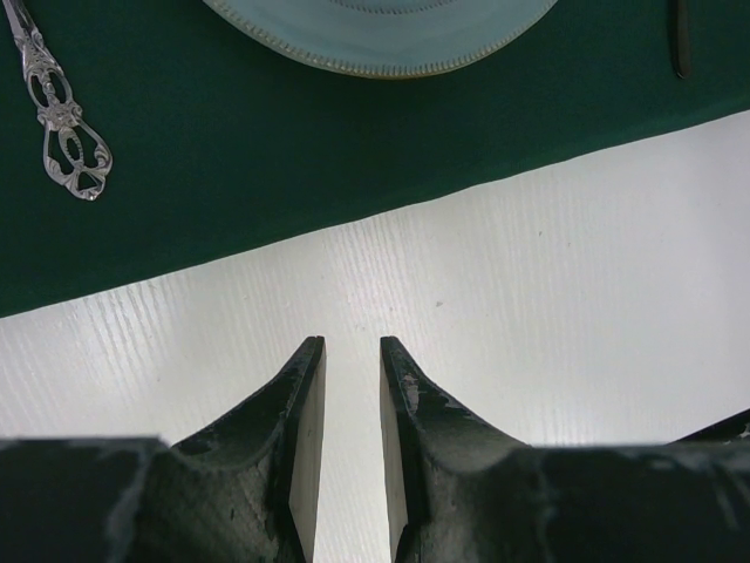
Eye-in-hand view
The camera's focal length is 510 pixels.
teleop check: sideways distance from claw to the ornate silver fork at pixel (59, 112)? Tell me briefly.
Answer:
Around 11.7cm left.
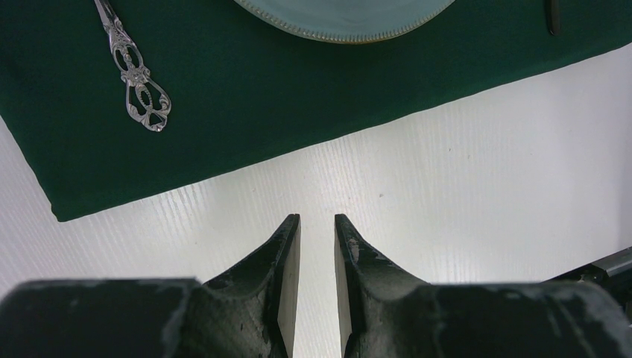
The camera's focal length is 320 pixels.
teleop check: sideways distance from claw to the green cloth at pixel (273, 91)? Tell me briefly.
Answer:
Around 2.9cm left.
